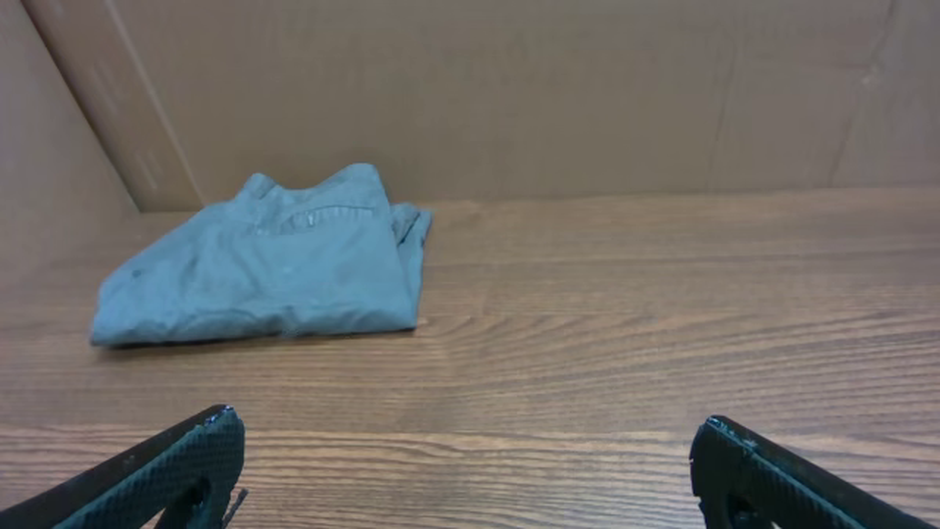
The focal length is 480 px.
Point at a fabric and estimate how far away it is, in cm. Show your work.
Pixel: (291, 262)
Edge pixels: (130, 260), (422, 245)
Size in the image = √((422 − 130)² + (260 − 245)²) = 292 px
Physical size ≈ 27.7 cm
Distance = focal length × physical size / size in the image = 480 × 27.7 / 292 = 45.5 cm
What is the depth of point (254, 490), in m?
0.28
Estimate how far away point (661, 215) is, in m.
0.54
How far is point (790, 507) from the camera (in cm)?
6.8
